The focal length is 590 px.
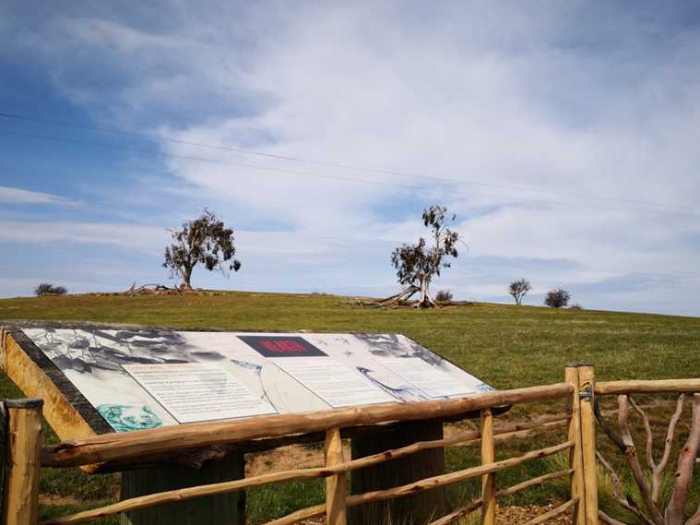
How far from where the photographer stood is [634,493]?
507 cm

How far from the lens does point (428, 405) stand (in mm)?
3184

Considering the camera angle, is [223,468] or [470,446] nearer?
[223,468]

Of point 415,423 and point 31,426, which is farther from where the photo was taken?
point 415,423

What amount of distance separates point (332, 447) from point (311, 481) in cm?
393

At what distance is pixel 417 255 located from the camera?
5026cm

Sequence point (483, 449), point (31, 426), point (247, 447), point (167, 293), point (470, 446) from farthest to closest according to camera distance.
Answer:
point (167, 293) > point (470, 446) > point (483, 449) > point (247, 447) > point (31, 426)

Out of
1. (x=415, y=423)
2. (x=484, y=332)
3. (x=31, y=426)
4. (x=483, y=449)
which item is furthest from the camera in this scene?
(x=484, y=332)

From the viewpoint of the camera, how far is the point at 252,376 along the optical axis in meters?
3.34

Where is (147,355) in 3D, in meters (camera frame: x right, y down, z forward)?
(-1.11, 0.51, 3.20)

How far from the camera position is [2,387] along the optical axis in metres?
11.0

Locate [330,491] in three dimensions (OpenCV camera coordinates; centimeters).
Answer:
(-9, 105, 268)

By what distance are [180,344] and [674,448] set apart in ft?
21.3

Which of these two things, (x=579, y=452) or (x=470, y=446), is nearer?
(x=579, y=452)

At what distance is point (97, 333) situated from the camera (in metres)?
3.30

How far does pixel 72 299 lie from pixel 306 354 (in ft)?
134

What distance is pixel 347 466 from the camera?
2681mm

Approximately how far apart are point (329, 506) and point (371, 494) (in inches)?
10.7

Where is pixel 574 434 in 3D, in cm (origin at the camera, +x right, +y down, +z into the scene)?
(148, 113, 383)

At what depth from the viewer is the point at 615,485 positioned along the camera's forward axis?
3.87 meters

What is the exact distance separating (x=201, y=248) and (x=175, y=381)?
60924mm

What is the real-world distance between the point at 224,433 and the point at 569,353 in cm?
1541

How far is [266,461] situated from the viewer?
275 inches
